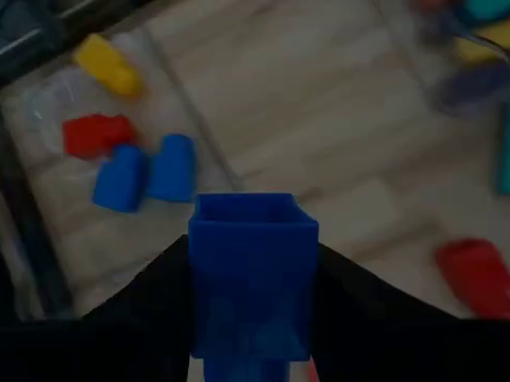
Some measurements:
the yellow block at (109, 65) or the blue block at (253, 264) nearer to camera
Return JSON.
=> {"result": "blue block"}
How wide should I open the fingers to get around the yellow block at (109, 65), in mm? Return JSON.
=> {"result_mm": 32}
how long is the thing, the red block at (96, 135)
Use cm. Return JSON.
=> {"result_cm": 6.5}
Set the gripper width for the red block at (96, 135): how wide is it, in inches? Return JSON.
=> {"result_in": 1.4}
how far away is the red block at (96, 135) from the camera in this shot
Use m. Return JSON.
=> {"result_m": 0.304}
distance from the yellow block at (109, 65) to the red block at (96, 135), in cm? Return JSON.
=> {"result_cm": 6.5}
